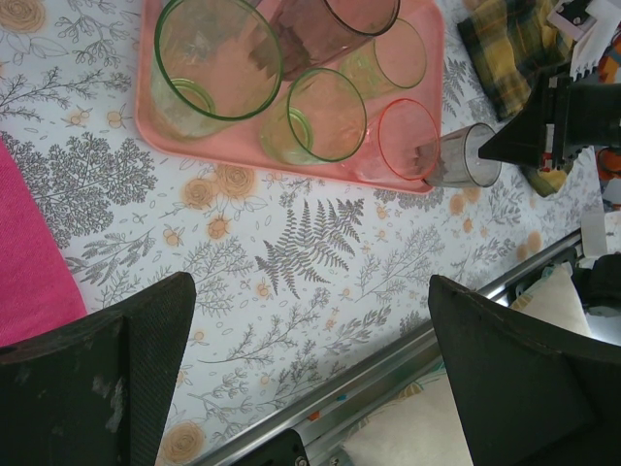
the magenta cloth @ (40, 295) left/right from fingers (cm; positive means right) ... -21
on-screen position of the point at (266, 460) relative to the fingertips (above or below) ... below
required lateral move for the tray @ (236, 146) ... left
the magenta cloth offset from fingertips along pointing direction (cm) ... 7
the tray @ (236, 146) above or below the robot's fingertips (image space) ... above
